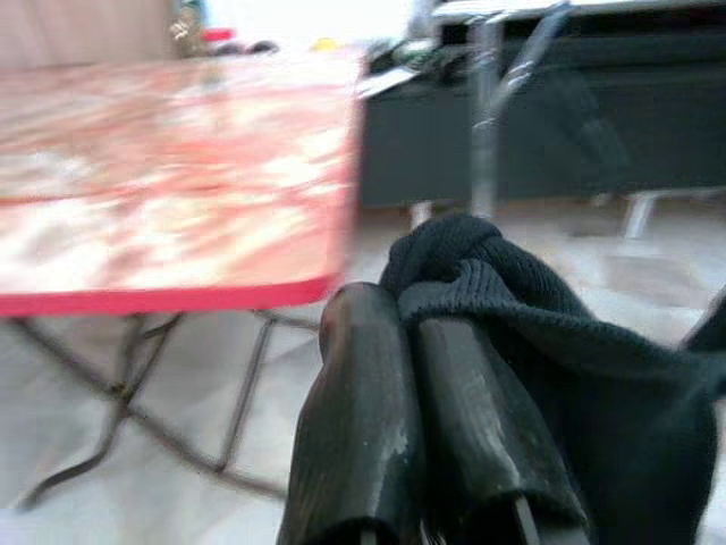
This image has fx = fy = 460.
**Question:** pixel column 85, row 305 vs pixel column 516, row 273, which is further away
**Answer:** Pixel column 85, row 305.

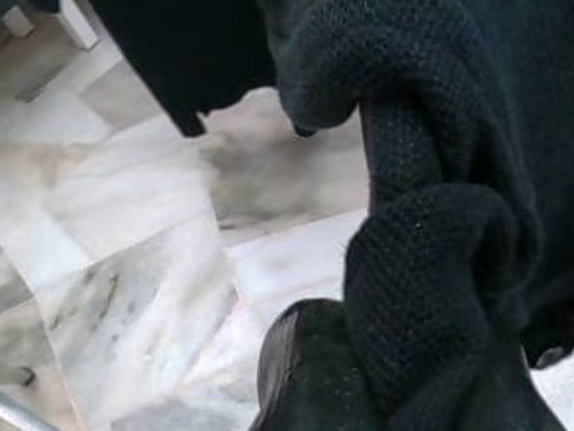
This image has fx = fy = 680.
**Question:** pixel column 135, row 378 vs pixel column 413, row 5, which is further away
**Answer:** Pixel column 135, row 378.

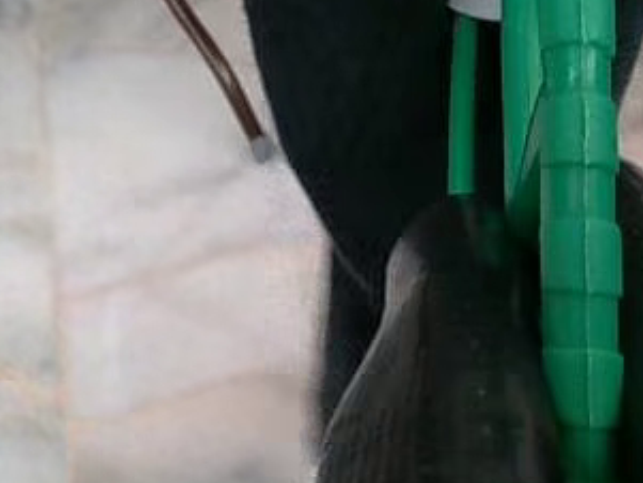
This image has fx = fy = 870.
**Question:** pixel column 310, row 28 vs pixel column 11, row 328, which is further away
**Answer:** Pixel column 11, row 328.

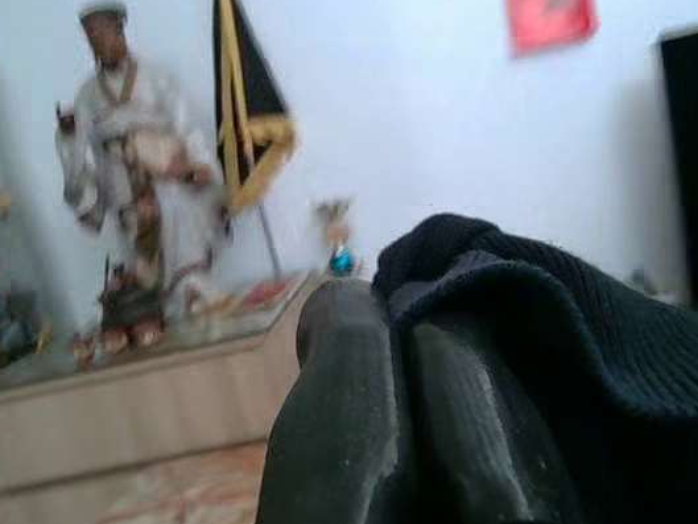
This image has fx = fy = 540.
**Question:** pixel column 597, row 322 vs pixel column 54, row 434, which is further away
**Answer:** Pixel column 54, row 434.

